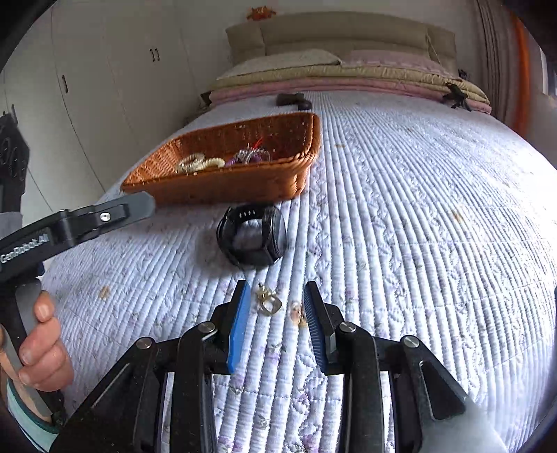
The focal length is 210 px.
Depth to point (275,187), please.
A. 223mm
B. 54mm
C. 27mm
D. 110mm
A. 223mm
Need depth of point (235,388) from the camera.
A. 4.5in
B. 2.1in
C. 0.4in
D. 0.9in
A. 4.5in
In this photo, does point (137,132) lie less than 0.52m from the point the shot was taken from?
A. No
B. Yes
A. No
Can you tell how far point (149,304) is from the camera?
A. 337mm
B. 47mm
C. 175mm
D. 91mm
C. 175mm
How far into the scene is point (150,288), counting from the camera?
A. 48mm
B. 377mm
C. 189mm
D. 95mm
C. 189mm
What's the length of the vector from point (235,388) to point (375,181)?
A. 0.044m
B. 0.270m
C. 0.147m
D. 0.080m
B. 0.270m
